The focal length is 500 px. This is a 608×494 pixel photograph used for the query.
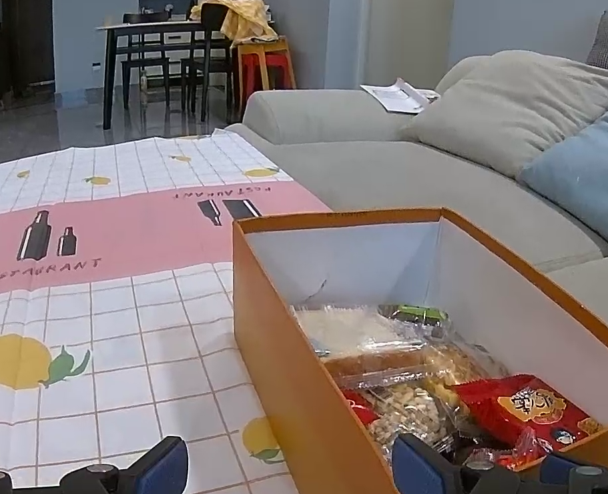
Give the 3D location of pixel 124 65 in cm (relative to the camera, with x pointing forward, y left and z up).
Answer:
(365.3, 141.1, 150.7)

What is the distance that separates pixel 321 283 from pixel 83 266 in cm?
29.5

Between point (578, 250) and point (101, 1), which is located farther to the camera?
point (101, 1)

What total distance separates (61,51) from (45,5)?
0.850m

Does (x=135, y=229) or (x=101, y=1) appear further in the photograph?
(x=101, y=1)

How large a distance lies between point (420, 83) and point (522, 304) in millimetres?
2838

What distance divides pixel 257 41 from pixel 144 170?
220.5 centimetres

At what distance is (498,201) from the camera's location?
82.9 cm

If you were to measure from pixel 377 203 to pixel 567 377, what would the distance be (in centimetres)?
50.7

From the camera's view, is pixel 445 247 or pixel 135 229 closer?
pixel 445 247

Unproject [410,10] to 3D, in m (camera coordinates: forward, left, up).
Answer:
(2.717, -0.632, 1.446)

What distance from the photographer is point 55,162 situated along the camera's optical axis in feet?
3.196

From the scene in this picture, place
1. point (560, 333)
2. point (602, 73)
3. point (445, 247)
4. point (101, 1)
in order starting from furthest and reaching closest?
1. point (101, 1)
2. point (602, 73)
3. point (445, 247)
4. point (560, 333)

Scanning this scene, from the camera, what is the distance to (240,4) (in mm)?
2972

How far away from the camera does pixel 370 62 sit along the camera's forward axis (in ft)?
9.069

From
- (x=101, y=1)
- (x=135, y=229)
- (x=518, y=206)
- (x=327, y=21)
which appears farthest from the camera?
(x=101, y=1)

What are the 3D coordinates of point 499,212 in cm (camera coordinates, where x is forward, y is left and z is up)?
(79.9, -32.9, 6.7)

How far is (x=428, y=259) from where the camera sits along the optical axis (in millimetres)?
489

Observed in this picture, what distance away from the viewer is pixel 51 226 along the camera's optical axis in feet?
2.154

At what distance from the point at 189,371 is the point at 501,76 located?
1073mm

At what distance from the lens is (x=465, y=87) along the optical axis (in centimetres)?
118.4

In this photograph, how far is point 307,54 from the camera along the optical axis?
112.38 inches

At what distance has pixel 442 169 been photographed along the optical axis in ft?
3.208
